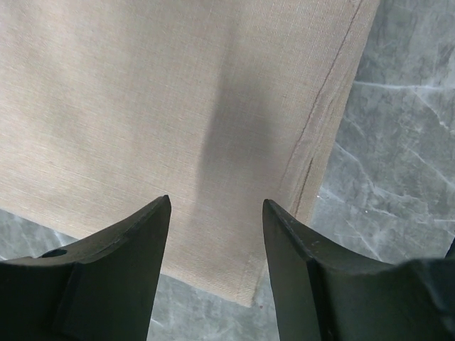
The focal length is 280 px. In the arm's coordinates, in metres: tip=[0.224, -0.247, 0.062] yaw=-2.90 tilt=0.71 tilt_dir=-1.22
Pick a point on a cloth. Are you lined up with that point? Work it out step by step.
Cloth: pixel (207, 103)
Where the gripper would land if it went straight down: (226, 184)
Gap right in the picture: about -0.012 m
Gap up in the picture: about 0.056 m
Picture right, in the arm's axes = (cos(yaw), sin(yaw)) = (cos(-2.90), sin(-2.90)) = (-0.971, -0.239)
Picture up, in the arm's axes = (-sin(yaw), cos(yaw)) = (0.239, -0.971)
Move = gap right * picture right + gap up * picture up = -0.012 * (-0.971, -0.239) + 0.056 * (0.239, -0.971) = (0.025, -0.052) m
New position = tip + move = (0.224, -0.247) + (0.025, -0.052) = (0.249, -0.299) m
Distance to move = sqrt(0.025^2 + (-0.052)^2) = 0.058 m
Lined up (within 0.02 m)? 0.058 >= 0.02, so no
